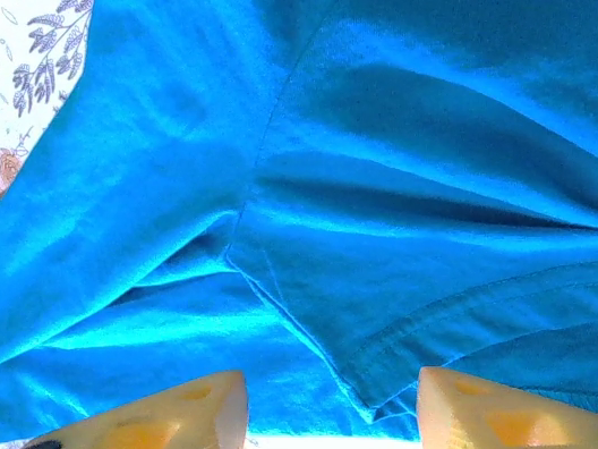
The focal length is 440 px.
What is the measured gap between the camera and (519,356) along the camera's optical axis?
15.3 centimetres

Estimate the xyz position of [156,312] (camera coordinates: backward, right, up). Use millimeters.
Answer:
(-230, -72, -45)

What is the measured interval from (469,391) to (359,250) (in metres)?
0.09

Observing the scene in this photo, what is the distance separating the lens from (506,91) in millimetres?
120

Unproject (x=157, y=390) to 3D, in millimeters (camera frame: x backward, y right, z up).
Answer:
(-268, -84, -99)

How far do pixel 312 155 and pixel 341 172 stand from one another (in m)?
0.01

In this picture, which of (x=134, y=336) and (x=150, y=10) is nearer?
(x=150, y=10)

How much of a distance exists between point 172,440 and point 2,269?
265 millimetres

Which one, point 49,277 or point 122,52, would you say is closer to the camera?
point 122,52

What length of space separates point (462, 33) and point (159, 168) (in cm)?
13.2

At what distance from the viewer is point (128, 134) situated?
7.61 inches

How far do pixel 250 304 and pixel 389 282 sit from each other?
0.220 feet

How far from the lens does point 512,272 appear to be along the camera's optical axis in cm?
14.5

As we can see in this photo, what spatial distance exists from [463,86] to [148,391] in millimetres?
246

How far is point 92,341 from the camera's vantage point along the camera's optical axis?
27.5 cm

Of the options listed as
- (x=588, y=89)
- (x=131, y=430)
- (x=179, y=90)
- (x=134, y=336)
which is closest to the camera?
(x=131, y=430)

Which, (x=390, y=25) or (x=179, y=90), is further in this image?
(x=179, y=90)

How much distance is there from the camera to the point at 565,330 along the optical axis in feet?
0.47

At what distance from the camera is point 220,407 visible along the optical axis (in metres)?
0.07

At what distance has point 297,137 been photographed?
0.494ft

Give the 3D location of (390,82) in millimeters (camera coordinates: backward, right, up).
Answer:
(-135, 28, 44)

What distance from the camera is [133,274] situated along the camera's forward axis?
8.41 inches

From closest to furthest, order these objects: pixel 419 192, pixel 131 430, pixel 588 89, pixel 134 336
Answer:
pixel 131 430, pixel 588 89, pixel 419 192, pixel 134 336
